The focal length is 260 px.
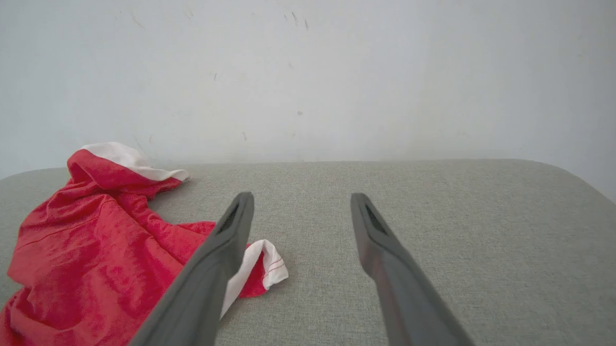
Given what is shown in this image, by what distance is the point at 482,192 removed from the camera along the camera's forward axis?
33.0 cm

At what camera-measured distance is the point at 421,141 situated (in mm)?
514

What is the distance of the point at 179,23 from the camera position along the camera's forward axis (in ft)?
1.39

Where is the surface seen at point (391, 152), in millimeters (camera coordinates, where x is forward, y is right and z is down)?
(536, 172, -42)

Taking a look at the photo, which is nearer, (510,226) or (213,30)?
(510,226)

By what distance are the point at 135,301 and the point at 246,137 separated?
1.268 feet

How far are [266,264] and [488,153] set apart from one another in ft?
1.65

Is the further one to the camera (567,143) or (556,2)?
(567,143)

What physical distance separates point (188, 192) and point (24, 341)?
217 millimetres

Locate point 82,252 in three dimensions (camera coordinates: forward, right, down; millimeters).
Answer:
(242, -222, 78)

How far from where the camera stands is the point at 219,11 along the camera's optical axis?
0.41m

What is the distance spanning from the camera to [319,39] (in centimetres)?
41.8

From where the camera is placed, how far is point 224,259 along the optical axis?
0.08 meters

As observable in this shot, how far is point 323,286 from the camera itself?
0.742 feet

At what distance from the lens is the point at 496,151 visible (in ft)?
1.68

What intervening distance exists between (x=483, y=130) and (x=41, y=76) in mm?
912

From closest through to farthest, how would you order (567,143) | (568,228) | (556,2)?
(568,228) → (556,2) → (567,143)

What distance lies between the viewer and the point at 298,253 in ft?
0.84

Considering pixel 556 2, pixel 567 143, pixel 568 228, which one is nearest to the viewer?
pixel 568 228

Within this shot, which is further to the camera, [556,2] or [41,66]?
[41,66]

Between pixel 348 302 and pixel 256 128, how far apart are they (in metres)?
0.40

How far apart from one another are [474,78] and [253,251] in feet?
1.49

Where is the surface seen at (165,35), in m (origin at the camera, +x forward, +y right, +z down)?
(0.436, -0.253, -0.244)
